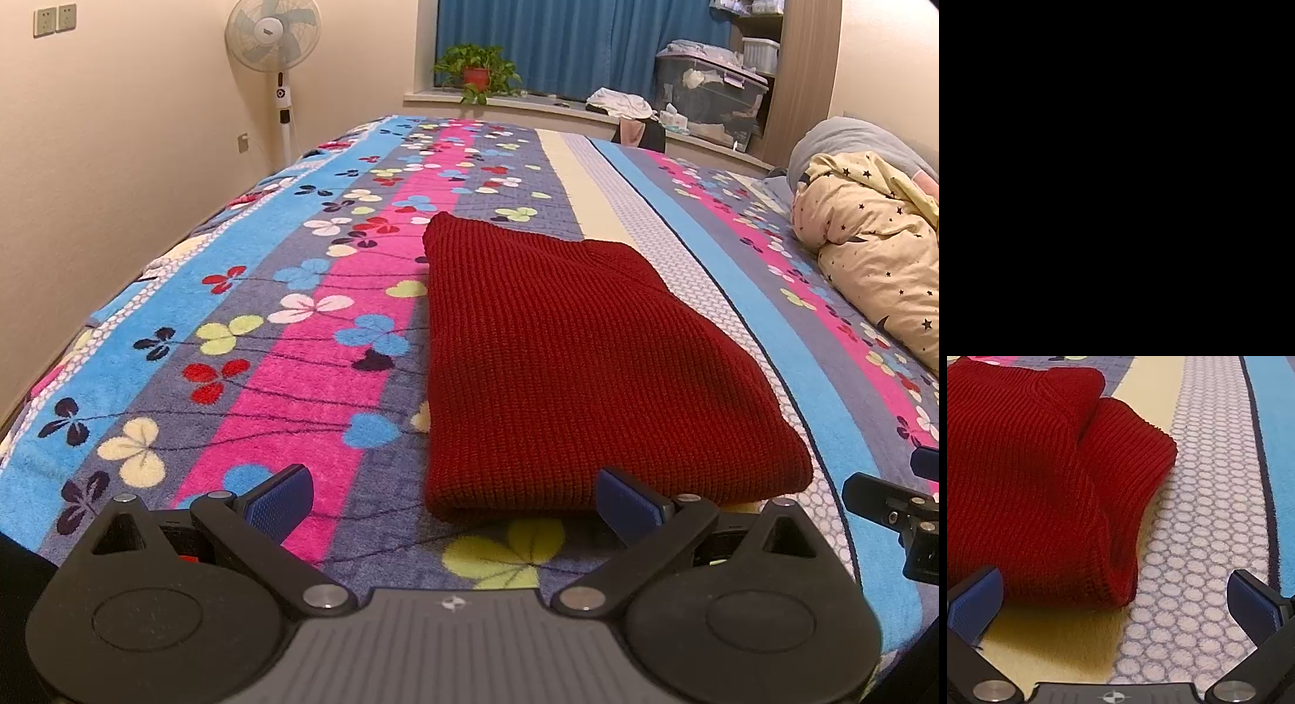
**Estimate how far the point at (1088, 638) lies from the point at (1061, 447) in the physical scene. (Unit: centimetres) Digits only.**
13.5

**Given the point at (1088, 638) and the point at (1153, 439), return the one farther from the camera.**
point at (1153, 439)

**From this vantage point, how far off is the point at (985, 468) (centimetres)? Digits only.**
28.5

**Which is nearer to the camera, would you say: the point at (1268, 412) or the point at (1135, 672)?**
point at (1135, 672)

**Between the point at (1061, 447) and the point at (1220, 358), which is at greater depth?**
point at (1220, 358)

